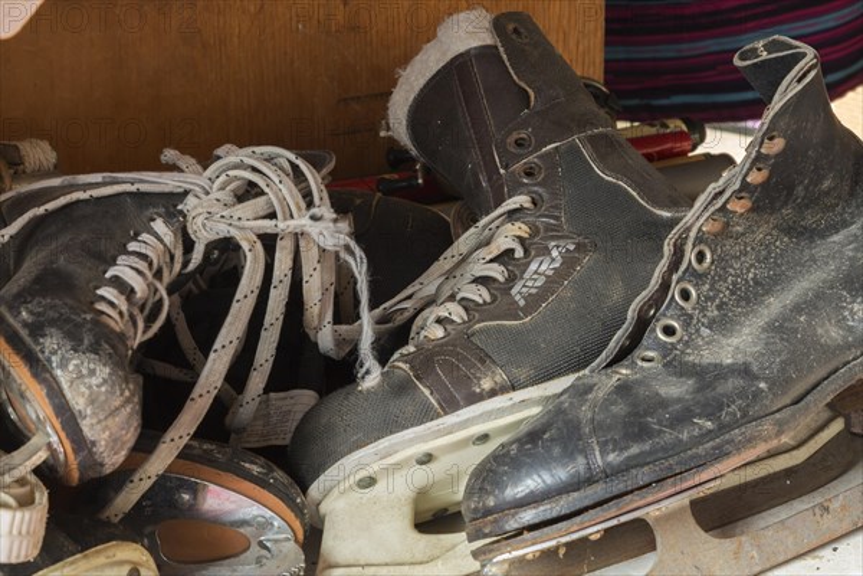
> How long is the scuffed toe cap @ (531, 468), measured along its longest visible side? A rough figure will do.
89 millimetres.
> How long is the brand logo on skate? A rough figure will do.
41 millimetres.
> What depth would a depth sensor at the camera report for the scuffed toe cap @ (531, 468)? A rough figure will do.
929 millimetres.
> Say the depth of the black laced boot @ (528, 236). A rough figure will do.
1048 millimetres.
